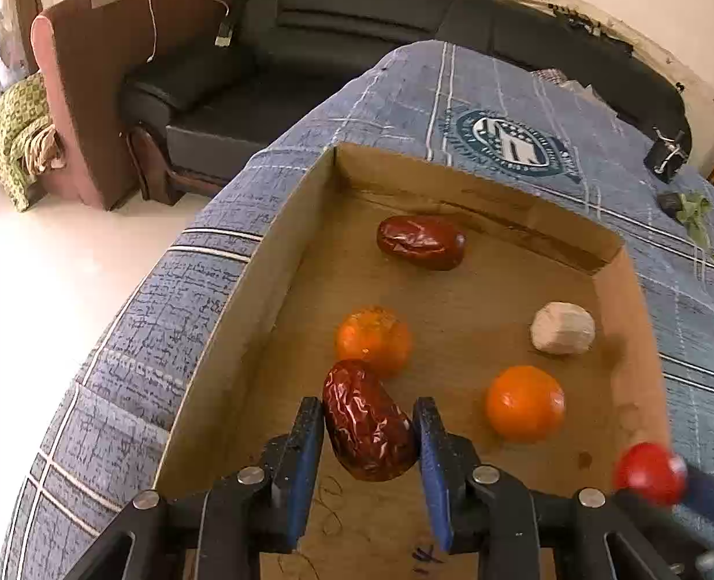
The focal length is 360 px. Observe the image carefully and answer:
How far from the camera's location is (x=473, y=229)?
215 mm

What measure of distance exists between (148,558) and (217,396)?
7.7 centimetres

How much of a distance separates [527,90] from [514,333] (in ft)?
1.443

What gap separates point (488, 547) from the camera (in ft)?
0.173

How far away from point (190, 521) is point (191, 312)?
11.0 centimetres

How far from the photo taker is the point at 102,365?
13.6 cm

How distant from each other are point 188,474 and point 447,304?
142mm

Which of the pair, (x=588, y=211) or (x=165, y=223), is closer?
(x=588, y=211)

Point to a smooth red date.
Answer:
(421, 242)

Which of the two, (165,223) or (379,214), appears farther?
(165,223)

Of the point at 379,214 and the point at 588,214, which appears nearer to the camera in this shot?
the point at 379,214

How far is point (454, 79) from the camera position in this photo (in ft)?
1.270

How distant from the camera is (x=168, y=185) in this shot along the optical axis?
116.7cm

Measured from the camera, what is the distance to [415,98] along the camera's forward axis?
0.328m

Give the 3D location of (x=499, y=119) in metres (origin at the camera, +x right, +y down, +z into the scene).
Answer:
(0.154, -0.190, 0.336)

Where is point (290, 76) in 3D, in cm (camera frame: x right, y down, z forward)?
(-25.2, -79.9, 114.0)

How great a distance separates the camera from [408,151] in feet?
0.829

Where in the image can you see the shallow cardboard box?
(625, 330)

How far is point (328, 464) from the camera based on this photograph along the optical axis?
127mm
